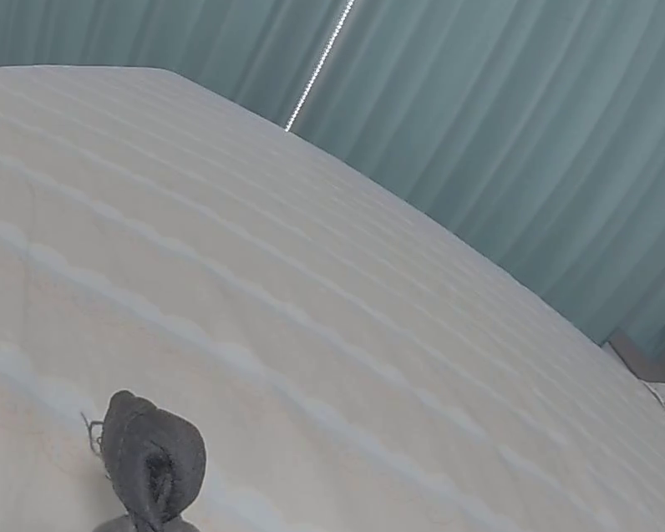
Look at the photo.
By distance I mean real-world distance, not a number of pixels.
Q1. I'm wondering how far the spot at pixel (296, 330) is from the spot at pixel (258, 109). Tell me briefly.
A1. About 1147 mm.

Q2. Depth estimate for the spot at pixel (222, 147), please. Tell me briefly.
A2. Close to 572 mm.

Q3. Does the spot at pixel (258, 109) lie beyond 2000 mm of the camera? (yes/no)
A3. no

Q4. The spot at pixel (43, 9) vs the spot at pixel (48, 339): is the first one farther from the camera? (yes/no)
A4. yes

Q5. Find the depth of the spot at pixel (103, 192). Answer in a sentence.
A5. It's about 283 mm away.

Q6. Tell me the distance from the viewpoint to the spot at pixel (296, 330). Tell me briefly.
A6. Around 280 mm.

